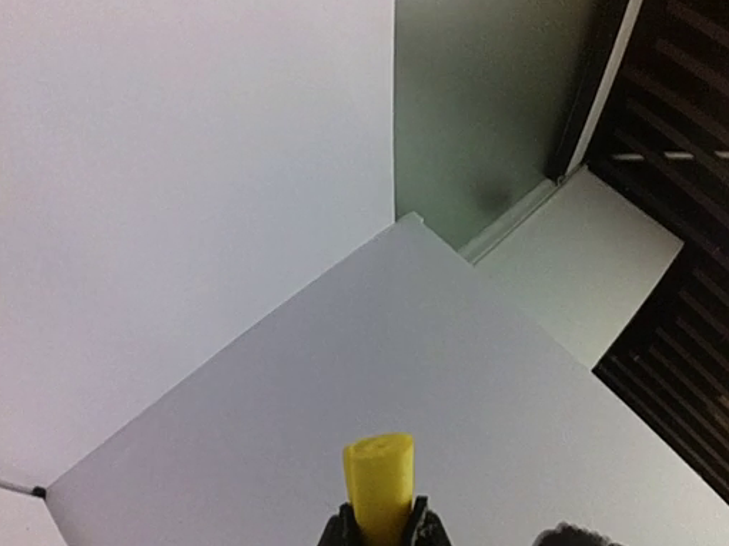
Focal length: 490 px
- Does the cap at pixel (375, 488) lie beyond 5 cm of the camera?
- yep
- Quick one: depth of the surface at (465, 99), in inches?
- 40.1 in
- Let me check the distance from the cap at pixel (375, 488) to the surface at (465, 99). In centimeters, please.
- 105.6 cm
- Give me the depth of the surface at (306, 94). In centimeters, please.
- 64.4 cm
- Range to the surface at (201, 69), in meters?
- 0.503 m
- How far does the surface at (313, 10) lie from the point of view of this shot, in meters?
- 0.550 m
